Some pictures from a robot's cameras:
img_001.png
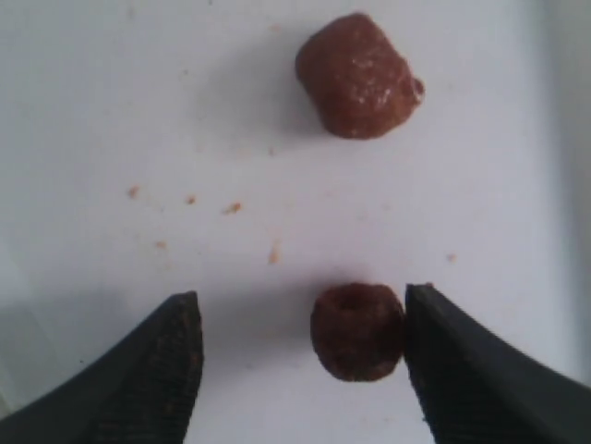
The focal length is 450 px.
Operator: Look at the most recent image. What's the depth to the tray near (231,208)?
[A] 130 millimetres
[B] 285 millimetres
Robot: A
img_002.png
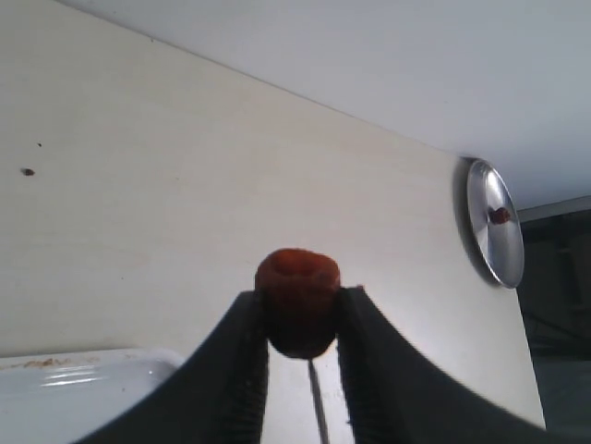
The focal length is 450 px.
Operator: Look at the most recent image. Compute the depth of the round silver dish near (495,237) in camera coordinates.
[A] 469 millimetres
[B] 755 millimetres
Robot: B
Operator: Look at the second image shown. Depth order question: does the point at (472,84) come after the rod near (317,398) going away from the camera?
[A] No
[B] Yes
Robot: B
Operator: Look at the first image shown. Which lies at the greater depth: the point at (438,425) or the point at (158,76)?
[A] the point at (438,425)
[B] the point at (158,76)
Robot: B
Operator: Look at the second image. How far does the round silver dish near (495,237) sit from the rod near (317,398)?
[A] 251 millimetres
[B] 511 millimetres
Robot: B
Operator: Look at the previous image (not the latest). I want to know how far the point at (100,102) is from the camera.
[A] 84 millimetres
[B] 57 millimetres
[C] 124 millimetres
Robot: C
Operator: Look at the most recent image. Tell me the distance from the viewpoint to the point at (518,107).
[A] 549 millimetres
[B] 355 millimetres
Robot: A
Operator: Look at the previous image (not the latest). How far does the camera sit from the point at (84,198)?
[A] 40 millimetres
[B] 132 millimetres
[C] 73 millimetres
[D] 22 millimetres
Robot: B
